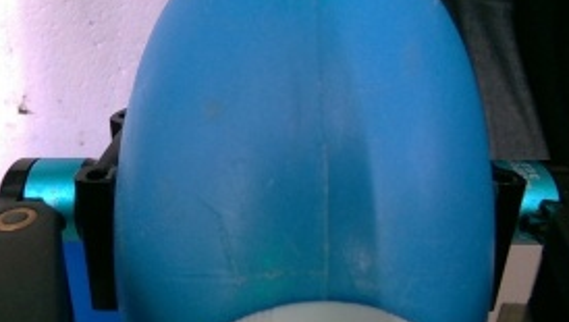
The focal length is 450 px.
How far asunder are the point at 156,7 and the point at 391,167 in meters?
0.241

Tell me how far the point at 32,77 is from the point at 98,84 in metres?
0.042

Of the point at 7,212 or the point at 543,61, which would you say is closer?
the point at 7,212

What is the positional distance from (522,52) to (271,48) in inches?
14.53

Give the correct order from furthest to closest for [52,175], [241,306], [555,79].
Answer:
[555,79]
[52,175]
[241,306]

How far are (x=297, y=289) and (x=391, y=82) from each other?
0.033 m

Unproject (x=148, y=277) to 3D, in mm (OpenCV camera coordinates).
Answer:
(-20, 17, 67)

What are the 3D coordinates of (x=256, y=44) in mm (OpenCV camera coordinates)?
(-4, -18, 68)

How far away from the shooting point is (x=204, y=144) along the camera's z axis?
6.6 centimetres

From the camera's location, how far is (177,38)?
0.237 ft

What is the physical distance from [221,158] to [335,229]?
0.019m

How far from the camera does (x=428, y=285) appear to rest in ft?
0.220

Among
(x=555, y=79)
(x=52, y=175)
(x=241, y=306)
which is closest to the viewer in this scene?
(x=241, y=306)

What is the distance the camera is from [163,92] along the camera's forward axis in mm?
70

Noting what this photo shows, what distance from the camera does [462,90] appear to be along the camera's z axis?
0.075 metres

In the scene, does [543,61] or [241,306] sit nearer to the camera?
[241,306]

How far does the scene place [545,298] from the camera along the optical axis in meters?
0.080

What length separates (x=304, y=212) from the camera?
65mm

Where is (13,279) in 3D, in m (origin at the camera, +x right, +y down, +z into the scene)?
(-0.036, 0.016, 0.058)

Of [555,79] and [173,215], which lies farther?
[555,79]

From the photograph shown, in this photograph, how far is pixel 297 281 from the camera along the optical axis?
2.51 inches

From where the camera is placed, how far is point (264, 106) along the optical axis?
66mm

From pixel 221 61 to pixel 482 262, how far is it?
51mm
